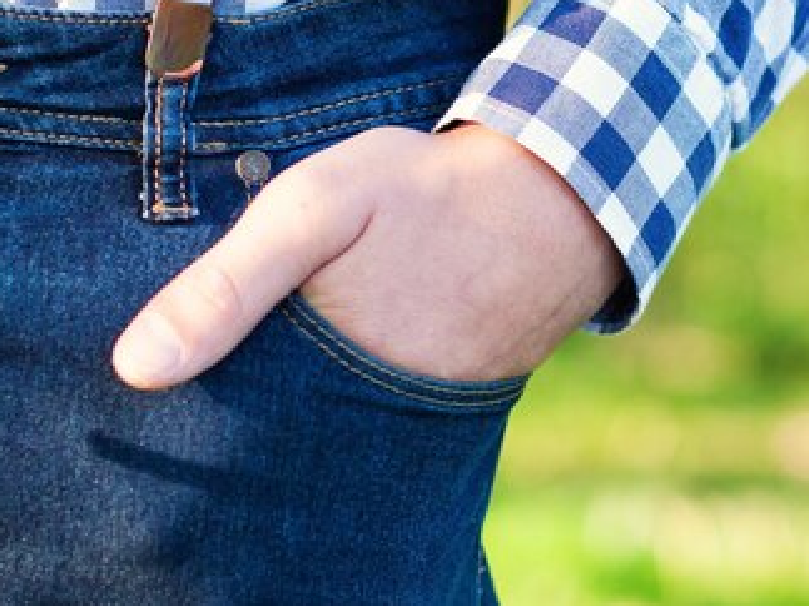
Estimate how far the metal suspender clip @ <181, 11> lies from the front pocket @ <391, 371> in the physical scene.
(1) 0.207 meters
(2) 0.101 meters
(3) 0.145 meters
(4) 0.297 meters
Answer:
2
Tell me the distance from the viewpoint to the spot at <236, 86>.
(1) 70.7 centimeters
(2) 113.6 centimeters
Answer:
1
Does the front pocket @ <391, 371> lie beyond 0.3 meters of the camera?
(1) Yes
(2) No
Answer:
1
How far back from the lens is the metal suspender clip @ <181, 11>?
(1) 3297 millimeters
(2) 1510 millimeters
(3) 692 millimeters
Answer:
3
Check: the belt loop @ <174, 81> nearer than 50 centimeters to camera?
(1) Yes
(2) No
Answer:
2
